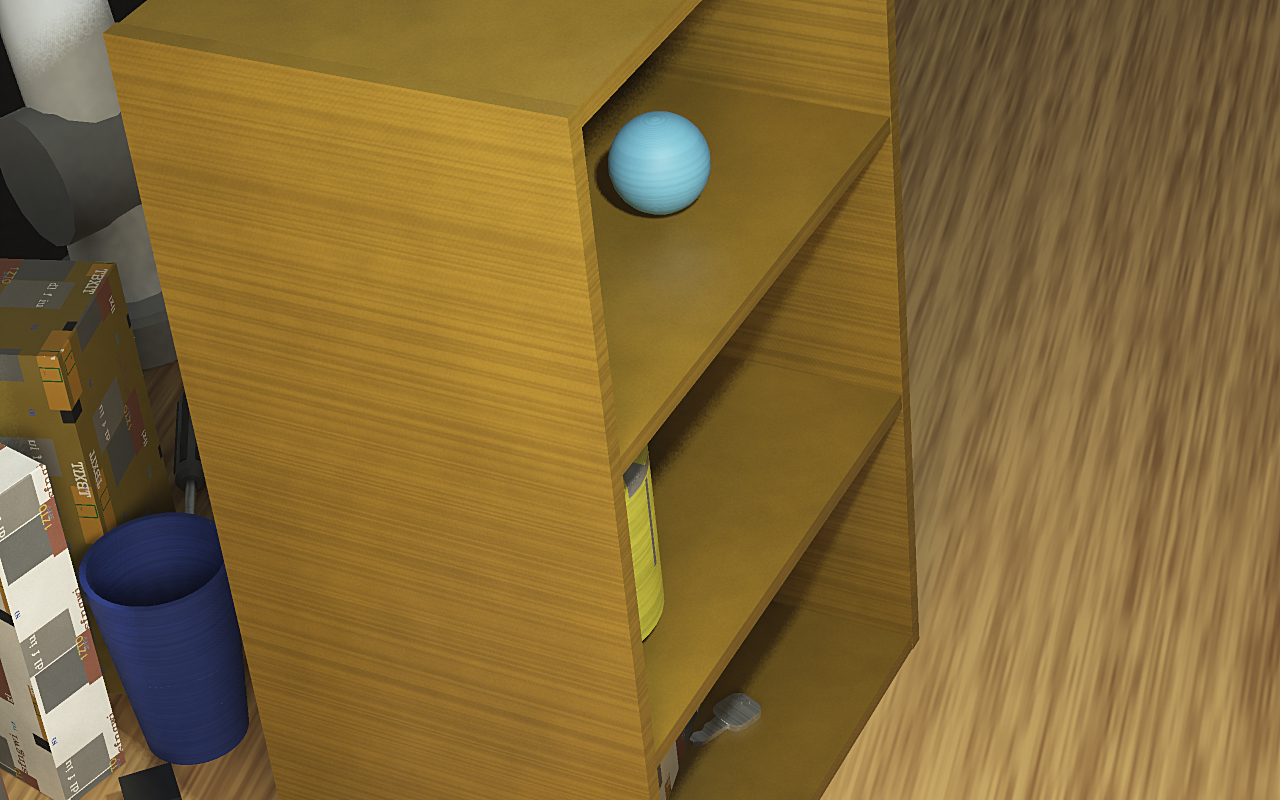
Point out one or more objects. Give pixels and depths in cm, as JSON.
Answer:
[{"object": "ball", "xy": [659, 162], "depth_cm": 105.1}, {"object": "key", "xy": [728, 718], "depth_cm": 124.8}]

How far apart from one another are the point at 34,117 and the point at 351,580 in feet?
1.679

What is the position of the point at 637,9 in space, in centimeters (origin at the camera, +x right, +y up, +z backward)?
(-0.1, 13.0, -92.0)

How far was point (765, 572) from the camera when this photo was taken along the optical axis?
111.6 centimetres

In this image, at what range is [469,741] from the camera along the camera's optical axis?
1.070m

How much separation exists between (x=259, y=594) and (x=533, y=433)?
0.584 feet

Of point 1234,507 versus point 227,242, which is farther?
point 1234,507

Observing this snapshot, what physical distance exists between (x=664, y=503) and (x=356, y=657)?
15.7 cm

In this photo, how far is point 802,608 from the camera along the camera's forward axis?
1.309m

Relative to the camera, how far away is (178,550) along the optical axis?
4.150 ft

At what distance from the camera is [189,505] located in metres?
1.410

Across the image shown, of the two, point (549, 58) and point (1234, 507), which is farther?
point (1234, 507)

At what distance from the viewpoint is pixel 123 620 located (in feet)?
3.968

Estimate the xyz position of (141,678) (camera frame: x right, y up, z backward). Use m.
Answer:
(-0.222, -0.124, -1.235)

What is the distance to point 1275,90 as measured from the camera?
5.464 ft

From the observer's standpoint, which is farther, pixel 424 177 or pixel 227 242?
pixel 227 242

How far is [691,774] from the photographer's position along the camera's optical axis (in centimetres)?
122.6

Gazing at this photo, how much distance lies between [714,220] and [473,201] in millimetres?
186
